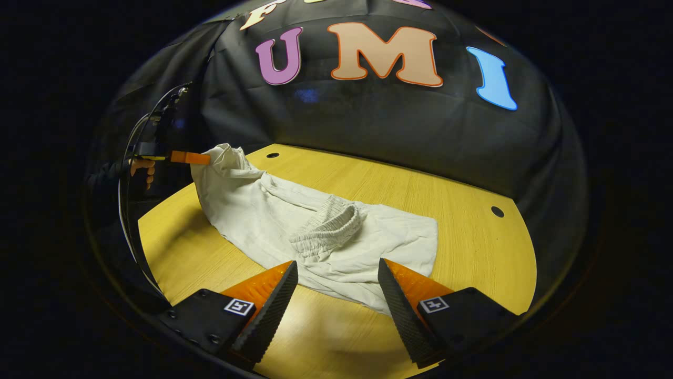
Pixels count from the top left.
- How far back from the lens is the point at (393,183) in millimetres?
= 512
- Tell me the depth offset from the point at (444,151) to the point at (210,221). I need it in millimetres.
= -138
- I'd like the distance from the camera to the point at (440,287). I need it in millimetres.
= 84
